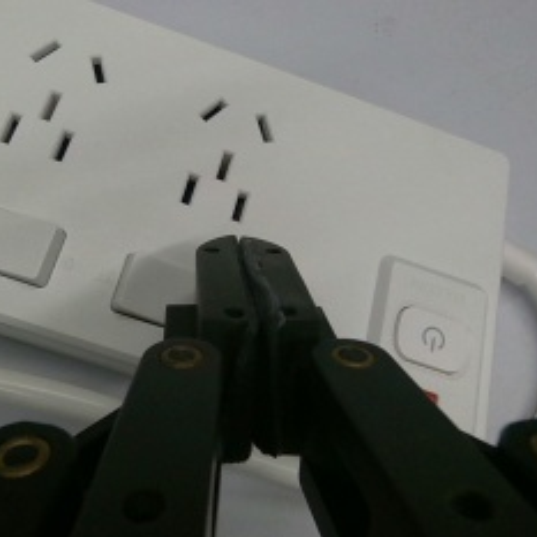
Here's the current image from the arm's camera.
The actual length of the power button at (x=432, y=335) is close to 1.8 cm.
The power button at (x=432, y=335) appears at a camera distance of 11.6 cm.
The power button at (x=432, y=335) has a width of 1.3 cm.
